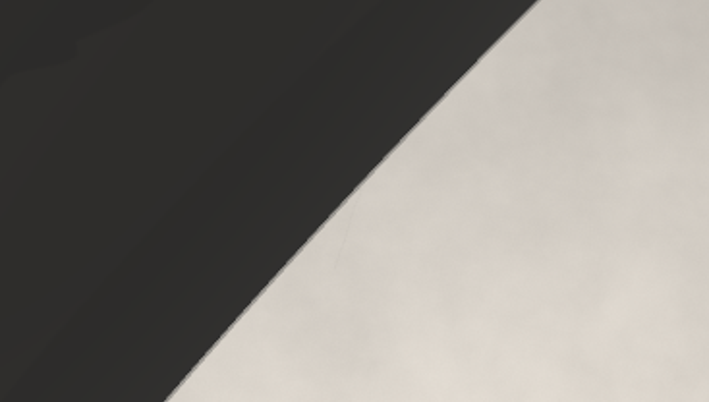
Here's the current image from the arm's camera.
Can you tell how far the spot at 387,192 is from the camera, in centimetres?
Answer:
Around 37.2 centimetres.
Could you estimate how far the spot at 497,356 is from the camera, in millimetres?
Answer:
Around 345 millimetres.
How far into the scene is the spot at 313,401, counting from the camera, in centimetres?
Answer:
Around 34.0 centimetres.
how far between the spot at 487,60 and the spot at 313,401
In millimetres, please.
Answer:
Around 193 millimetres.
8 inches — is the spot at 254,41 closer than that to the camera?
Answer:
No.
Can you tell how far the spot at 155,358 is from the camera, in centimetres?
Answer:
Around 70.2 centimetres.
